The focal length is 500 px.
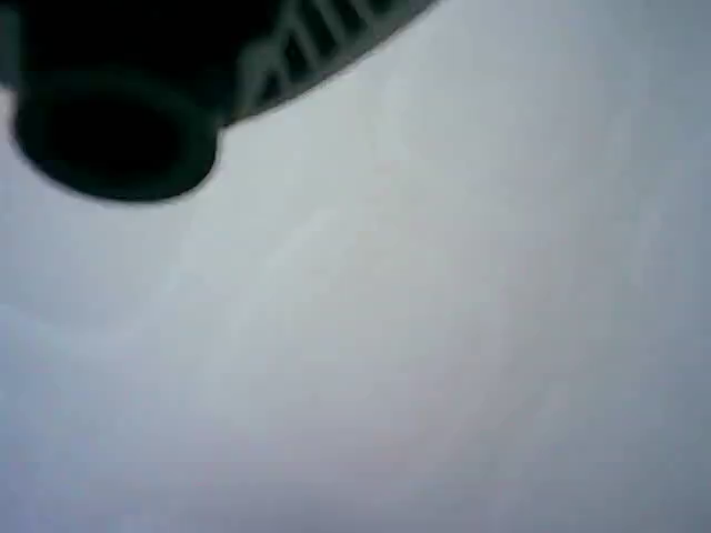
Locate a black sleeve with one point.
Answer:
(111, 138)

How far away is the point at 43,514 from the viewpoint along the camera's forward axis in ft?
0.83

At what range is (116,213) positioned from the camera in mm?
249

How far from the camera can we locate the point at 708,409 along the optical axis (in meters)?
0.28

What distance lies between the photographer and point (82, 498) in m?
0.26
